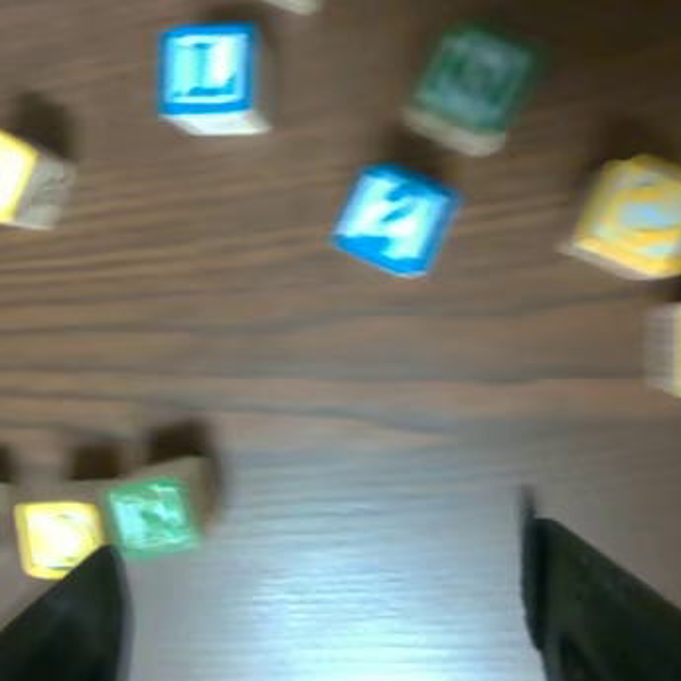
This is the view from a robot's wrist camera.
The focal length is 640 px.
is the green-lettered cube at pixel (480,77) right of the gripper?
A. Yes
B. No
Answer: A.
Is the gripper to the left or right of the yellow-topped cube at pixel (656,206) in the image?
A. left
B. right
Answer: A.
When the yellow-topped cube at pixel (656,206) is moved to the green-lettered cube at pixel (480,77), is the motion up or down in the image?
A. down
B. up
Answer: B.
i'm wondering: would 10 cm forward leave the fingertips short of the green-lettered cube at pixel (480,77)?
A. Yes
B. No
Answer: A.
